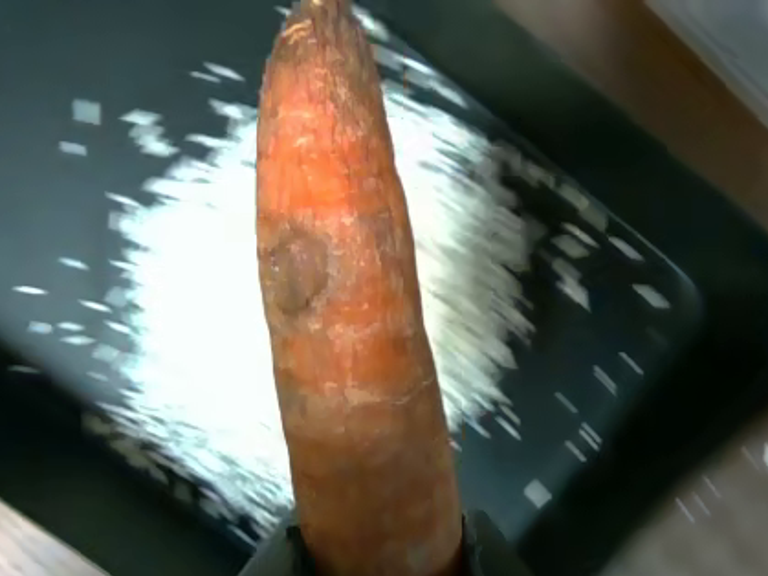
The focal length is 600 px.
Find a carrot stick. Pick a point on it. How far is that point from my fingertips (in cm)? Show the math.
Where the fingertips would meet: at (373, 541), depth ~ 9.5 cm
Carrot stick: at (347, 331), depth ~ 7.1 cm
Ahead = object depth - fingertip depth = 7.1 - 9.5 = -2.4 cm
Right of the fingertips ~ -0.3 cm
Down from the fingertips ~ -3.4 cm
Straight-line distance = sqrt(ahead**2 + right**2 + down**2) = sqrt((-2.4)**2 + (-0.3)**2 + (-3.4)**2) = 4.2 cm
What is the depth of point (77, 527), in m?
0.174
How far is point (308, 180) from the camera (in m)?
0.072
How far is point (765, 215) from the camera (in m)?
0.197
